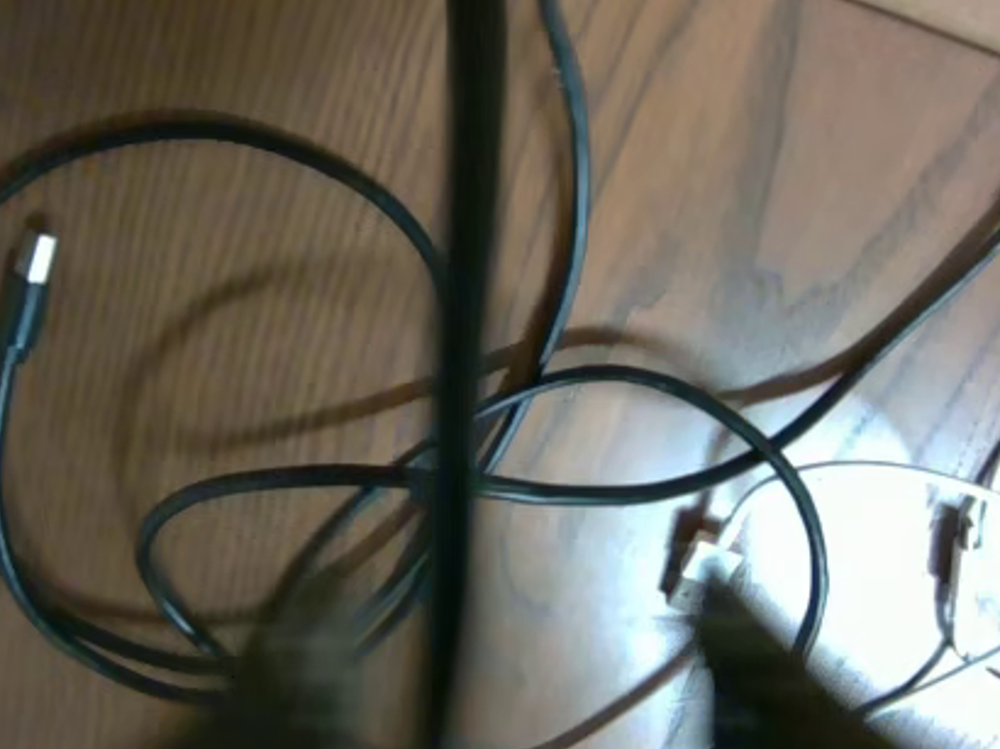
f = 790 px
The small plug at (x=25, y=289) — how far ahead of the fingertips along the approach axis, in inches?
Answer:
About 4.8 in along the axis.
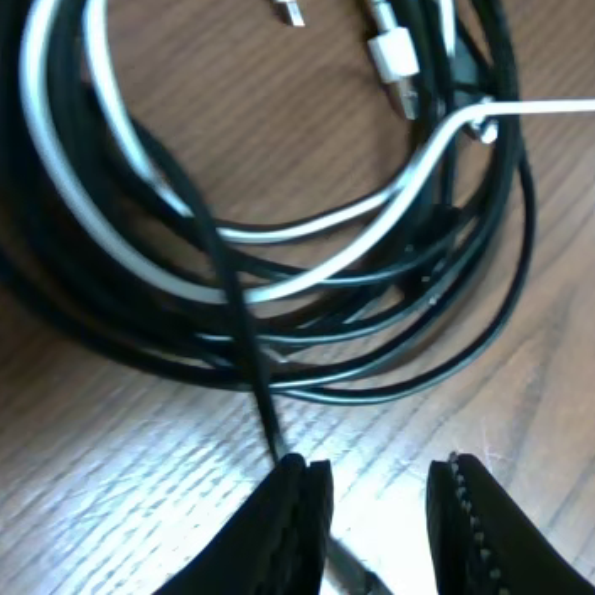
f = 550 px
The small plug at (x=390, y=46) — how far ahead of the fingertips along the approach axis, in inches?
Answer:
About 4.2 in along the axis.
